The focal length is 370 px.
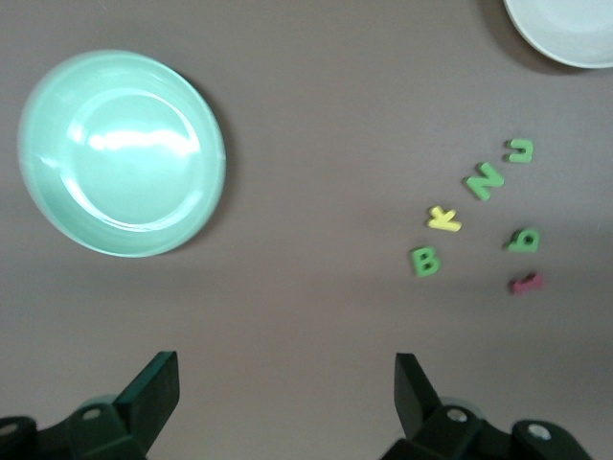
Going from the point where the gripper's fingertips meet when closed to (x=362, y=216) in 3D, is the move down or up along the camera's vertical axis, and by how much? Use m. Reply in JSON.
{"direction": "up", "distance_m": 0.082}

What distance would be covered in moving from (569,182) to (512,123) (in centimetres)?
9.2

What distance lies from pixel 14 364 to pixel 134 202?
0.24 meters

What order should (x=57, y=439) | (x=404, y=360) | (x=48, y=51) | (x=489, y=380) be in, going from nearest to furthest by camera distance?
1. (x=57, y=439)
2. (x=404, y=360)
3. (x=48, y=51)
4. (x=489, y=380)

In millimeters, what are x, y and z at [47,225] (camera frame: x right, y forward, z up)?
(-286, 401, 9)

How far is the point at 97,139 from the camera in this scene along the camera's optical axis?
0.38 meters

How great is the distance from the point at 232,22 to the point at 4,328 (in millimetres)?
421

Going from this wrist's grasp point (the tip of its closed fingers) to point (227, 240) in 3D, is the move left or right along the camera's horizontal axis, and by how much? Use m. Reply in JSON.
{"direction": "left", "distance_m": 0.079}

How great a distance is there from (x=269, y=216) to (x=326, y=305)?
4.67 inches

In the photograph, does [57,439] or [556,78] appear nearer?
[57,439]

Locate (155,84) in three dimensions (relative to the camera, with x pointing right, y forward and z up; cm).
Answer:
(-15.4, 36.9, 14.9)

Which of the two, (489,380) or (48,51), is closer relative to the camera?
(48,51)

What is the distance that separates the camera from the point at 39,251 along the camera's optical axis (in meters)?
0.41

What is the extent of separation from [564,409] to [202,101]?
542 millimetres

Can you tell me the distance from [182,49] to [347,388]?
0.41m

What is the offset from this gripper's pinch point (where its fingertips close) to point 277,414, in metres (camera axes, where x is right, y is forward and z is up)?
(-0.028, 0.277, -0.153)

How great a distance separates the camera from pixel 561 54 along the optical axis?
0.36 meters

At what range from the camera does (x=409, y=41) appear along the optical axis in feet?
1.23

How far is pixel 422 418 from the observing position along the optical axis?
0.11 metres

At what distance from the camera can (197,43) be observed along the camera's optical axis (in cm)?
37.2

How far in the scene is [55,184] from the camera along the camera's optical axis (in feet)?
1.25

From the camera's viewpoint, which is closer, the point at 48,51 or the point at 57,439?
the point at 57,439

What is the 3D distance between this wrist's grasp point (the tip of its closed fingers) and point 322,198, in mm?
257

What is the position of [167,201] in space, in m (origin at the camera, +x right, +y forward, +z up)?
(-0.151, 0.392, 0.034)

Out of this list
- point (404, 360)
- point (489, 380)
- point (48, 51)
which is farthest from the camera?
point (489, 380)

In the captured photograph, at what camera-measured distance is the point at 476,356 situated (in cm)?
43.3

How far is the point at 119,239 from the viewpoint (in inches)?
15.41
